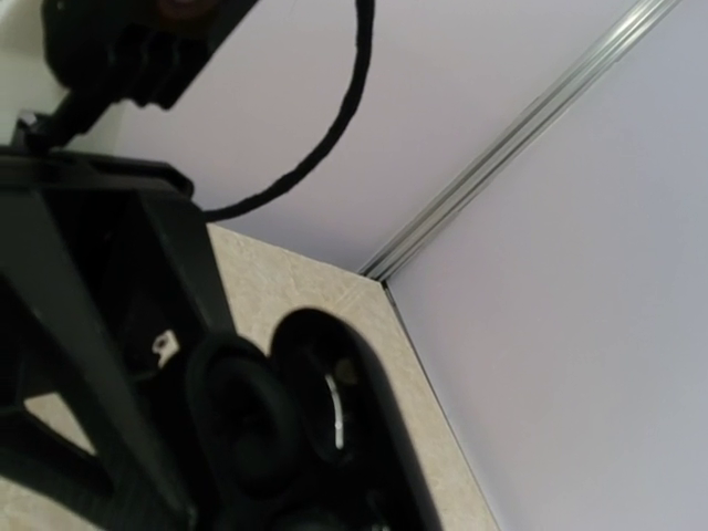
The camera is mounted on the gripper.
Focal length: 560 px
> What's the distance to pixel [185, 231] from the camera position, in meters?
Around 0.14 metres
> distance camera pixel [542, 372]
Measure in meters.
Around 0.73 metres
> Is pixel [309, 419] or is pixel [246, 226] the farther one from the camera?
Pixel [246, 226]
